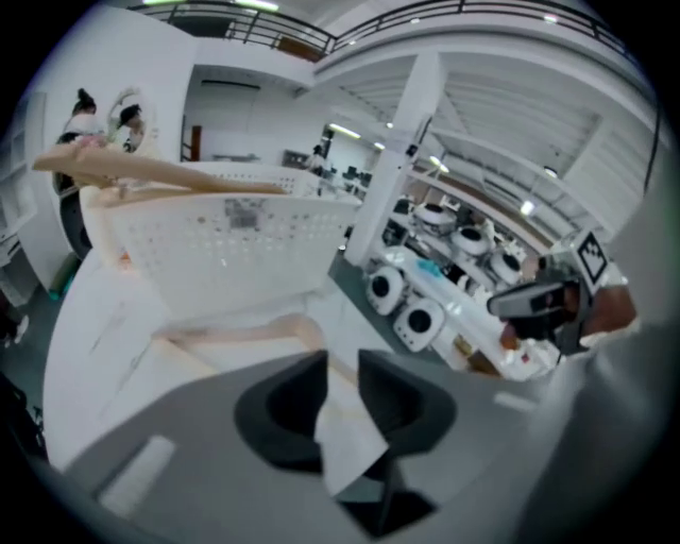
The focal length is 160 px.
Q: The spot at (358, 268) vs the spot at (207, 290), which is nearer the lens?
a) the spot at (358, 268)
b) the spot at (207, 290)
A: b
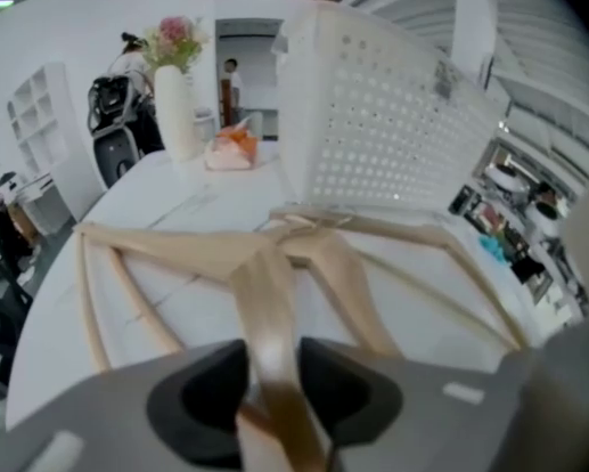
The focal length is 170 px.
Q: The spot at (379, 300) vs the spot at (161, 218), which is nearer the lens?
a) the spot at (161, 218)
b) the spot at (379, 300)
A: b
